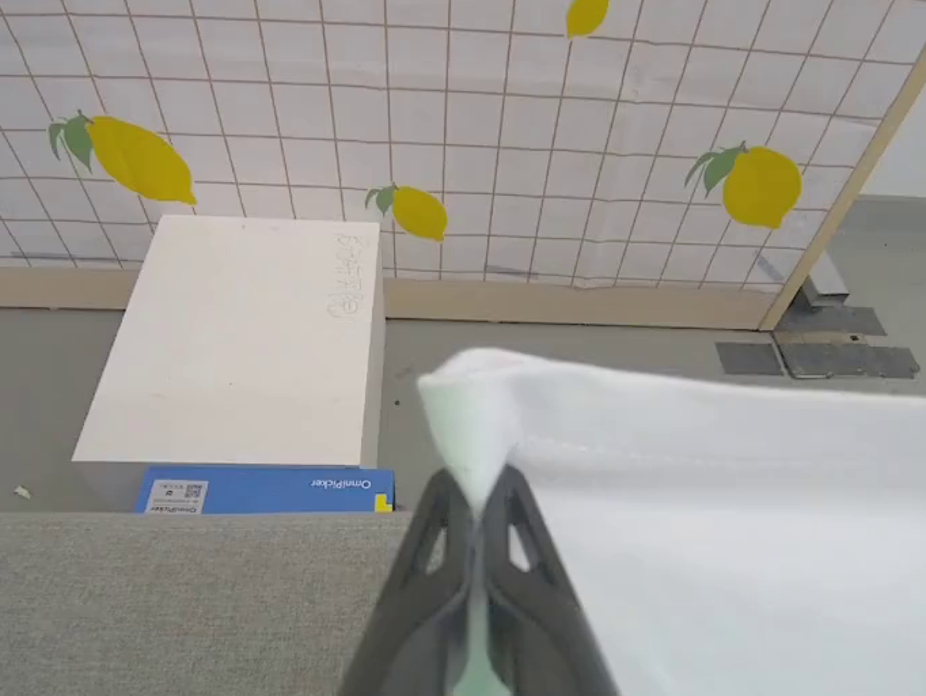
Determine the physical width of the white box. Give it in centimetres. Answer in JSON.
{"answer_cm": 23.7}

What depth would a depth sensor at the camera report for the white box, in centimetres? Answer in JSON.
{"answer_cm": 57.0}

